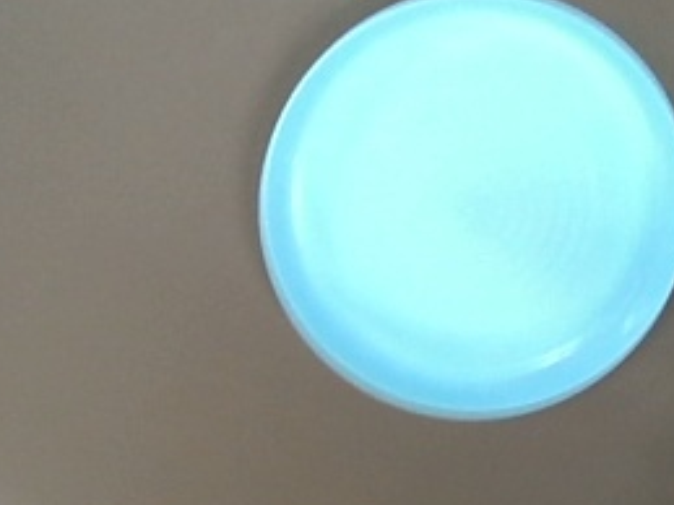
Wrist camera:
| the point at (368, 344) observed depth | 47.2 cm |
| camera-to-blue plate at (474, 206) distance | 45.5 cm |
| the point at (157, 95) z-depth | 46.5 cm |
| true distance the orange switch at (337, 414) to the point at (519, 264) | no orange switch in view |
